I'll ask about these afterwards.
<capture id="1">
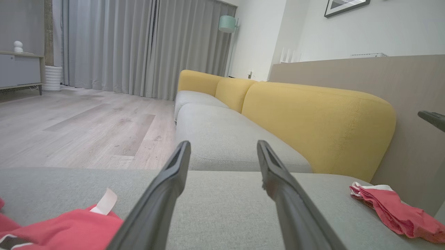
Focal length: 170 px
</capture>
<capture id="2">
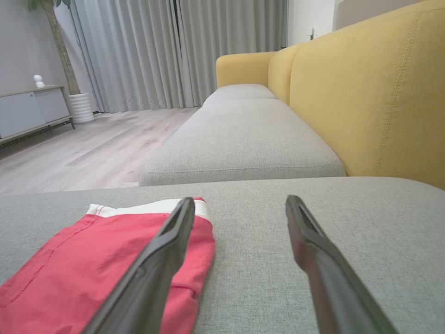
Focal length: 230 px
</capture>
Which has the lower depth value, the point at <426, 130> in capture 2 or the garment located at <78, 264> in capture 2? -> The garment located at <78, 264> in capture 2
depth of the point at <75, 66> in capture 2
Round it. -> 132 inches
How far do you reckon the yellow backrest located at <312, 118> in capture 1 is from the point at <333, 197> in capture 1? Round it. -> 20 inches
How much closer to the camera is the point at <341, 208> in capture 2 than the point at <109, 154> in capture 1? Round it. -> 31 inches
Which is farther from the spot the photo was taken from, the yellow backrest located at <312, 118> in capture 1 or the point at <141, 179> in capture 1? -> The yellow backrest located at <312, 118> in capture 1
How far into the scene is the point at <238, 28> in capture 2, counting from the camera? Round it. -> 126 inches
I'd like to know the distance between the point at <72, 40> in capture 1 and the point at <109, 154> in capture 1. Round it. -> 117 inches
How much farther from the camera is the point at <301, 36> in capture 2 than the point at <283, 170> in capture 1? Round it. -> 90 inches
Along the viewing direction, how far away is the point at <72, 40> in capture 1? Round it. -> 108 inches
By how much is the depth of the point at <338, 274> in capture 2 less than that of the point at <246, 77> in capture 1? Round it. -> 95 inches
